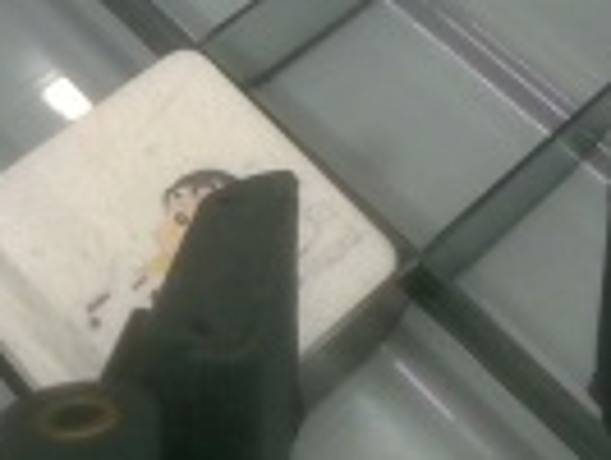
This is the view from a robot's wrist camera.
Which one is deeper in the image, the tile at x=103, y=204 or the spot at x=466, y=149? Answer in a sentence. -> Out of the spot at x=466, y=149 and the tile at x=103, y=204, the one further from the camera is the spot at x=466, y=149.
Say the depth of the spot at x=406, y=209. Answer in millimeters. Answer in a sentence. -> The spot at x=406, y=209 has a depth from the camera of 197 mm.
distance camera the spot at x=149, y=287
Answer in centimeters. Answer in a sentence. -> The distance between the lens and the spot at x=149, y=287 is 16.3 cm.
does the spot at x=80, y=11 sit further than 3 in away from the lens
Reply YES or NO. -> YES.
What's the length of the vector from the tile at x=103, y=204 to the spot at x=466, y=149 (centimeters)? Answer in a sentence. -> Taking depth into account, the tile at x=103, y=204 and the spot at x=466, y=149 are 7.5 cm apart.
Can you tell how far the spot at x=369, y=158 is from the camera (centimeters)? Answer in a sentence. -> The distance between the lens and the spot at x=369, y=158 is 20.2 cm.
